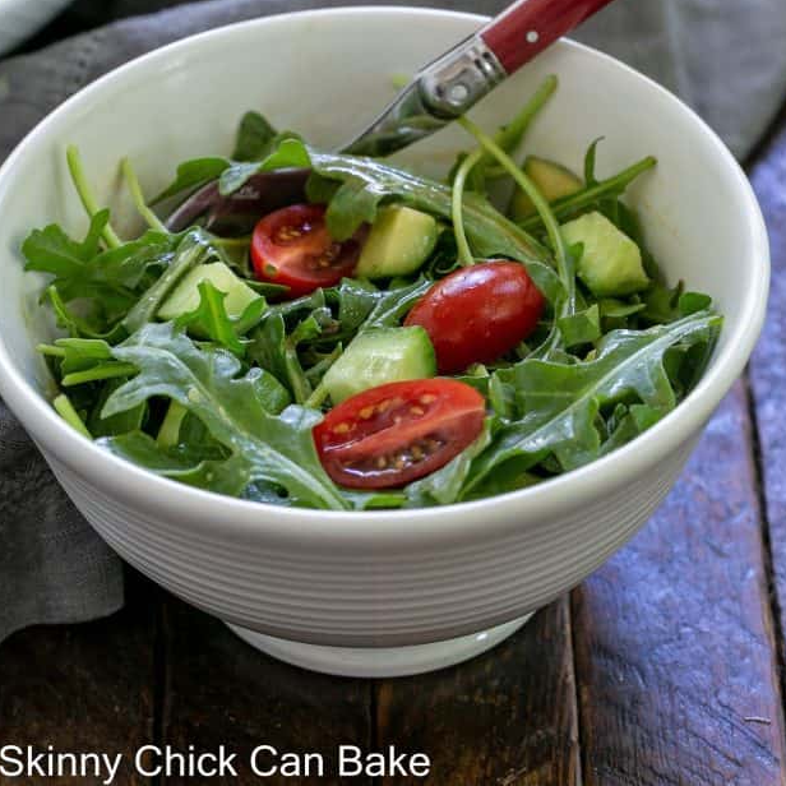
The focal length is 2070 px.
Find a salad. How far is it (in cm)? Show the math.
Position in the image: (369, 323)
Edges: (58, 323), (716, 318)
Size in the image = √((716 − 58)² + (323 − 318)²) = 658 px
True size ≈ 12.2 cm
Distance = focal length × true size / size in the image = 2070 × 12.2 / 658 = 38.4 cm
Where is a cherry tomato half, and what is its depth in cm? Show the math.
Position in the image: (398, 433)
Edges: (320, 458), (485, 405)
Size in the image = √((485 − 320)² + (458 − 405)²) = 173 px
True size ≈ 3.0 cm
Distance = focal length × true size / size in the image = 2070 × 3.0 / 173 = 35.9 cm
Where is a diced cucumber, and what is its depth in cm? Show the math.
Position in the image: (380, 361)
Edges: (323, 382), (431, 343)
Size in the image = √((431 − 323)² + (382 − 343)²) = 115 px
True size ≈ 2.1 cm
Distance = focal length × true size / size in the image = 2070 × 2.1 / 115 = 37.8 cm
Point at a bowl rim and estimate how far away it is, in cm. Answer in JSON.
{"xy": [352, 522], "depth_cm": 32.7}
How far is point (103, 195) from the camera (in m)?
0.42
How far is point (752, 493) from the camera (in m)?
0.44
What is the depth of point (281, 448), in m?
0.35
